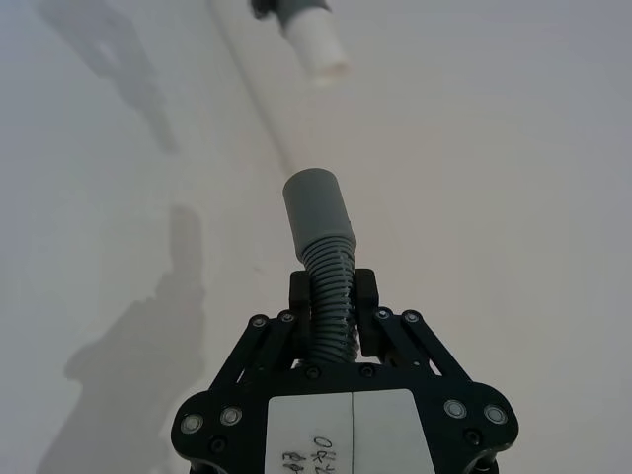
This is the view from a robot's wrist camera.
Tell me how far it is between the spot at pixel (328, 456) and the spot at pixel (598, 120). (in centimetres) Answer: 49.0 centimetres
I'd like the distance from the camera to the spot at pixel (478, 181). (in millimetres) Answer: 438 millimetres
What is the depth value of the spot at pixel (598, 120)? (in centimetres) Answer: 42.6 centimetres
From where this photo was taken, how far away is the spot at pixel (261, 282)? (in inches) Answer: 12.6 inches
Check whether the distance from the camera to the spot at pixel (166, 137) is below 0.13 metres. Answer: no
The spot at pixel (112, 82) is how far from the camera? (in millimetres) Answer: 274 millimetres
